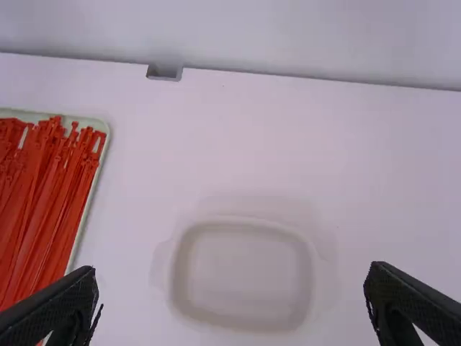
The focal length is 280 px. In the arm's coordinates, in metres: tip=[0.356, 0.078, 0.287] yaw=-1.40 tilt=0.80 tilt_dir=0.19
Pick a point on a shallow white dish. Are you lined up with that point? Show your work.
Shallow white dish: pixel (245, 277)
Spot straight below the gripper: (239, 279)
Error right in the image ≈ 0.009 m
Error up in the image ≈ 0.001 m
Image right, in the arm's axes = (cos(yaw), sin(yaw)) = (cos(-1.40), sin(-1.40)) = (0.170, -0.985)
Image up, in the arm's axes = (-sin(yaw), cos(yaw)) = (0.985, 0.170)
Move = error right · image right + error up · image up = 0.009 · (0.170, -0.985) + 0.001 · (0.985, 0.170) = (0.003, -0.009) m
Goal = tip + move = (0.356, 0.078) + (0.003, -0.009) = (0.359, 0.069) m
Length of the move = √(0.003² + (-0.009)²) = 0.009 m
Lined up (within 0.02 m)? 0.009 < 0.02, so yes
